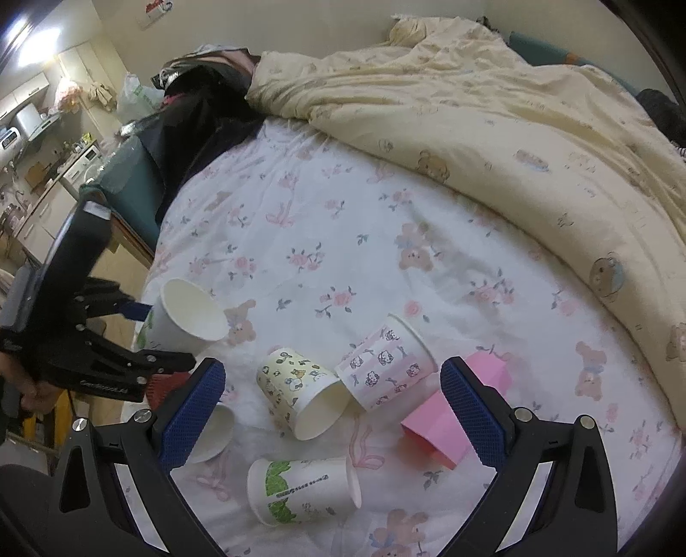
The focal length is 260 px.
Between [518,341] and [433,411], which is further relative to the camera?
[518,341]

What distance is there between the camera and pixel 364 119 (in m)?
0.409

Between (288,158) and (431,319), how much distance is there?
0.427m

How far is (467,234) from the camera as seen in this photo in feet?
0.976

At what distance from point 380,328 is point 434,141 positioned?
0.933 ft

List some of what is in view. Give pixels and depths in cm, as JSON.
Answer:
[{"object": "bed", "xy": [335, 240], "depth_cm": 35.8}]

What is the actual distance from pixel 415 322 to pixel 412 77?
60.7 centimetres

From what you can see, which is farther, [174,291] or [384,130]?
[384,130]

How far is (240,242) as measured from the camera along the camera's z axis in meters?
0.395

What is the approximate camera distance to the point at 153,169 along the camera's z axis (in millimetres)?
449

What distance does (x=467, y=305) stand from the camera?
0.260 meters

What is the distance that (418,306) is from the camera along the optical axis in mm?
280

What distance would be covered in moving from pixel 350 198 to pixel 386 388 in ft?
0.969

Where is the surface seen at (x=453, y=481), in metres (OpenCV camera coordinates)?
(0.111, 0.179, 0.172)

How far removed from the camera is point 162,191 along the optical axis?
48.5 centimetres

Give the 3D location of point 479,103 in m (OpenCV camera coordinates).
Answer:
(0.306, -0.375, 0.386)

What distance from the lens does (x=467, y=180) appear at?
0.300 m
